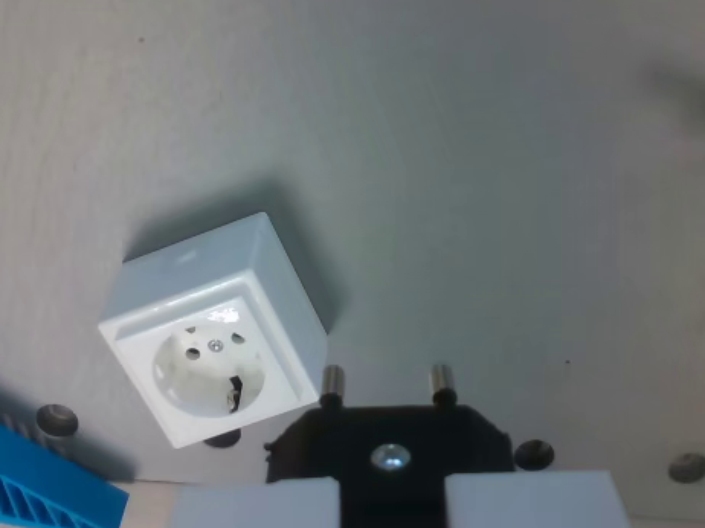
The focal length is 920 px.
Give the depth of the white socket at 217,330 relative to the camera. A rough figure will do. Measured from the camera, the white socket at 217,330 is 34 cm away.
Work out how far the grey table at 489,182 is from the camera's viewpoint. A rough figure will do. The z-distance from the camera to the grey table at 489,182 is 34 cm.
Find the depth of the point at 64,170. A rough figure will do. The range from the camera to the point at 64,170 is 34 cm.
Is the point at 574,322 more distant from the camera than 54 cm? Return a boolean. false
